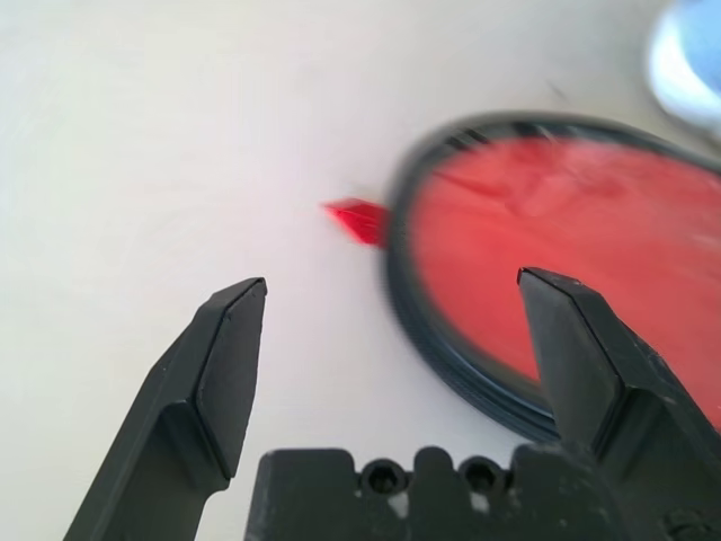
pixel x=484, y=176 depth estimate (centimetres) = 23.3
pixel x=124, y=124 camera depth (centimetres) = 25.3
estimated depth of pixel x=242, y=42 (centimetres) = 32.5
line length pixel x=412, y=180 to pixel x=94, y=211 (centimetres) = 15.5
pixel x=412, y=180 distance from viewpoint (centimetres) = 22.7
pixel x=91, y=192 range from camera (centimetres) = 21.8
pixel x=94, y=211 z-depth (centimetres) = 21.1
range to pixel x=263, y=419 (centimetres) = 15.7
